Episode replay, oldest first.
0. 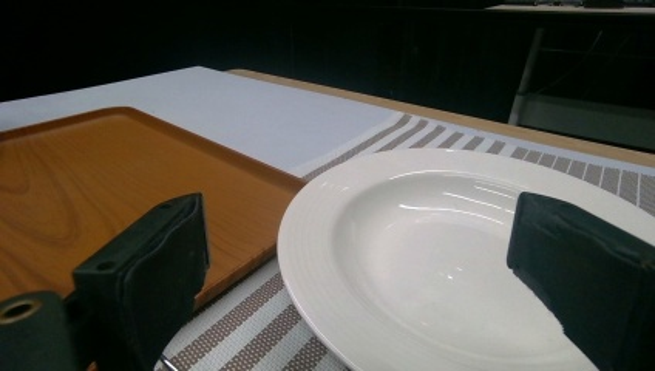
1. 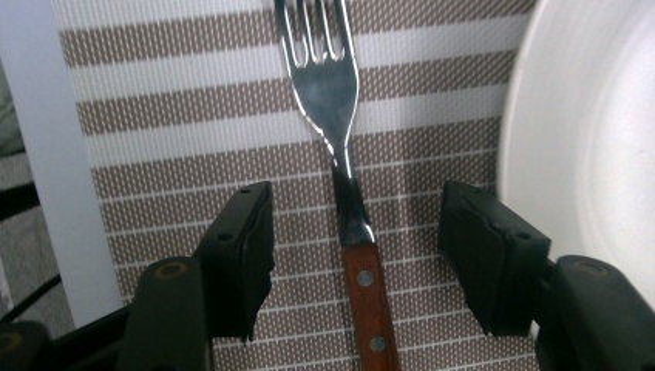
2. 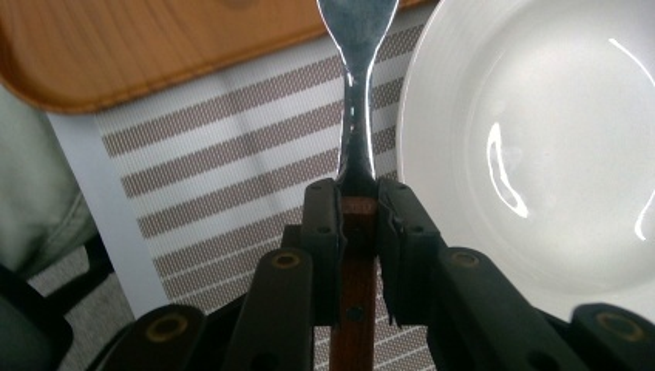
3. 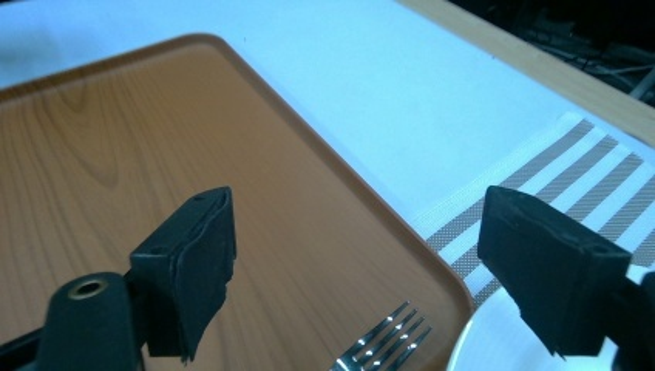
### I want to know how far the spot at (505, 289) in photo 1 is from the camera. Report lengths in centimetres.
7.1 centimetres

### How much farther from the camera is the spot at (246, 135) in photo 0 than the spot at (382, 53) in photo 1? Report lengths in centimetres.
27.6 centimetres

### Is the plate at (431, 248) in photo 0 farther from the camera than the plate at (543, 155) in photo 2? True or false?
True

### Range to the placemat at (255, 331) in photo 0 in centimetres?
17.1 centimetres

